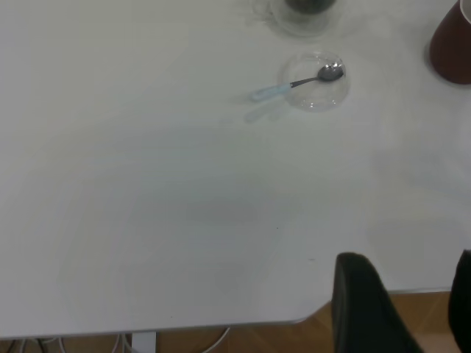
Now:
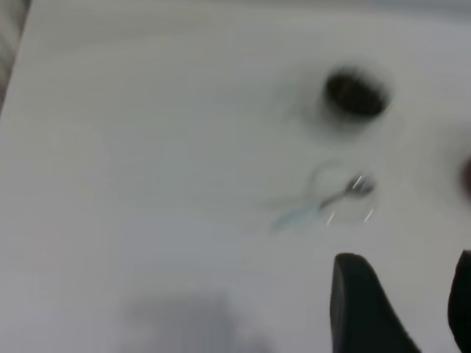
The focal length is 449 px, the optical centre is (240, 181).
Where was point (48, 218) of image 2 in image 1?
[15, 128]
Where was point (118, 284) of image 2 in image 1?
[92, 180]
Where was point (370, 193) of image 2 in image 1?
[341, 79]
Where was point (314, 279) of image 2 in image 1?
[295, 158]
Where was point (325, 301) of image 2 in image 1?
[309, 176]
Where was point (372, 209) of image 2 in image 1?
[345, 91]
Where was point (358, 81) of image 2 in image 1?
out of view
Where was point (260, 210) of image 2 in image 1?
[233, 103]
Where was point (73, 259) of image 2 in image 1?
[43, 162]
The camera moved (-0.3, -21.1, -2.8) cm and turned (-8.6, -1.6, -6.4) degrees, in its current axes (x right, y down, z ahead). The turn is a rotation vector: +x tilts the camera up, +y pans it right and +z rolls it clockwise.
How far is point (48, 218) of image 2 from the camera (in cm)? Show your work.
In image 1: (15, 128)
Lens distortion: small
With the camera's turn undone = (15, 128) rotated by (8.6, 1.6, 6.4) degrees = (34, 34)
Disparity in y = 34 − 218 = -184 px
Pixels from centre = 34 − 181 = -147 px
Depth = (focal length × move down − pixels from centre × move ahead) ÷ disparity = (449 × (-21.1) − (-147) × (-2.8)) ÷ (-184) = (-9473.9 − 411.6) ÷ (-184) = -9885.5 ÷ (-184) = 53.7 cm
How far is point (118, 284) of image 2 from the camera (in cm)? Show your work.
In image 1: (92, 180)
Lens distortion: small
With the camera's turn undone = (92, 180) rotated by (8.6, 1.6, 6.4) degrees = (109, 97)
Disparity in y = 97 − 284 = -187 px
Pixels from centre = 97 − 181 = -84 px
Depth = (focal length × move down − pixels from centre × move ahead) ÷ disparity = (449 × (-21.1) − (-84) × (-2.8)) ÷ (-187) = (-9473.9 − 235.2) ÷ (-187) = -9709.1 ÷ (-187) = 51.9 cm
